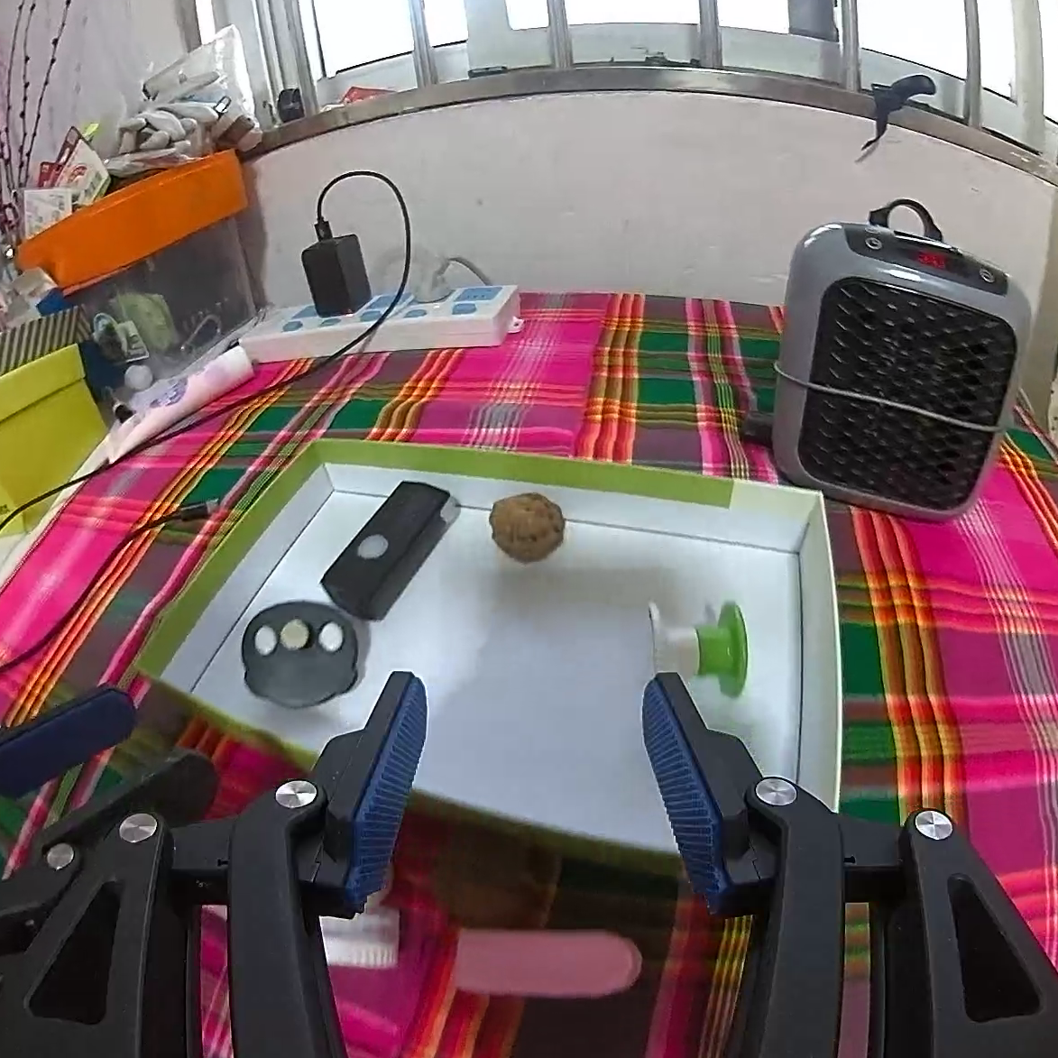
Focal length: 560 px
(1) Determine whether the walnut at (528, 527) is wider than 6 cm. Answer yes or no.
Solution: no
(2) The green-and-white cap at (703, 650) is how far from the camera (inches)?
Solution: Roughly 6.6 in from the viewpoint.
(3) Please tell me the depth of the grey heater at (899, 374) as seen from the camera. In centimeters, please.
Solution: The depth is 18.4 cm.
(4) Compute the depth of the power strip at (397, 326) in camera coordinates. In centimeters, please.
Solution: It's about 40.0 cm away.
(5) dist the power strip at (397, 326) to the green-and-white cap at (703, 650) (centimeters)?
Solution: They're about 34.6 cm apart.
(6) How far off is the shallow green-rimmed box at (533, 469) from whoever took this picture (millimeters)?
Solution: 234 mm.
